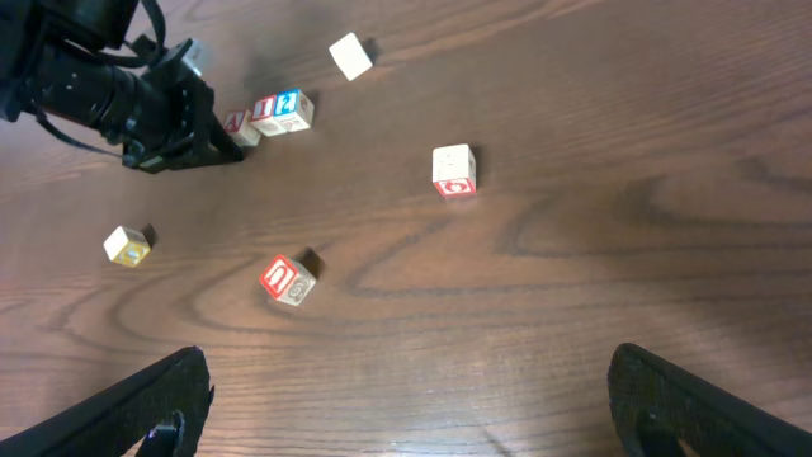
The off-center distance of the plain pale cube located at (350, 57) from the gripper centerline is six centimetres to the left.
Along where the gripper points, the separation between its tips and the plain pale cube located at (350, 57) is thirty-nine centimetres.
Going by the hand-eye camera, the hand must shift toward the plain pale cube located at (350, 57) up.
